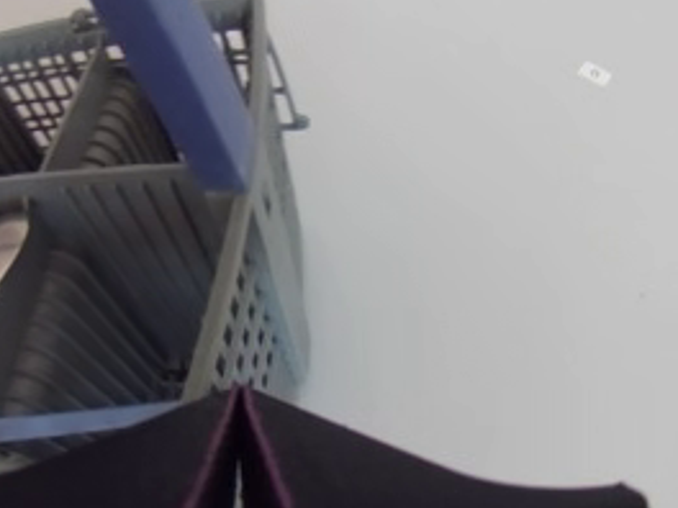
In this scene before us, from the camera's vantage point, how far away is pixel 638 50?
31.6 centimetres

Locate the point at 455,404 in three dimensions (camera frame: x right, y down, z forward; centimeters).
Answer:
(4.5, 5.6, 21.3)

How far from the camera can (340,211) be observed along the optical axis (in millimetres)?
265

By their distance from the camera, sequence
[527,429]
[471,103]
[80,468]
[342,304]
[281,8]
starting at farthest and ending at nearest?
[281,8] → [471,103] → [342,304] → [527,429] → [80,468]

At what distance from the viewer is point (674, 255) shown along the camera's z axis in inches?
9.39

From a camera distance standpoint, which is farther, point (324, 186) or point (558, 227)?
point (324, 186)

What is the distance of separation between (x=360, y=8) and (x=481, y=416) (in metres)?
0.263

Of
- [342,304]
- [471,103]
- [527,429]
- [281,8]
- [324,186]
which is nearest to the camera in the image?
[527,429]

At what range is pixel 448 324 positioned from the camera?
23.1 cm

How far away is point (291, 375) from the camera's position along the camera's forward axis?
207mm

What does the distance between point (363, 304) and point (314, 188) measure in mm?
65

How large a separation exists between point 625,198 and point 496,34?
0.133 m

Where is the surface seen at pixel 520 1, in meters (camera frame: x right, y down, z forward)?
(0.124, -0.164, 0.347)

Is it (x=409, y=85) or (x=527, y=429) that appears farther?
(x=409, y=85)

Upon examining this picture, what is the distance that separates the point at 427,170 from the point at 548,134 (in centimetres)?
6.9

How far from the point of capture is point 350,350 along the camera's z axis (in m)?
0.228

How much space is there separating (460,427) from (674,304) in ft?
0.365

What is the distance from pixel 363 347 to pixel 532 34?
8.91 inches

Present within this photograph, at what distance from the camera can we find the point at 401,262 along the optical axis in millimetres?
248

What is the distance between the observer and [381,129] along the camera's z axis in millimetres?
292

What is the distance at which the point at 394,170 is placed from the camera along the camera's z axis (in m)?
0.277

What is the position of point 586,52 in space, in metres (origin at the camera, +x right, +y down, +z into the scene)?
(0.153, -0.119, 0.316)
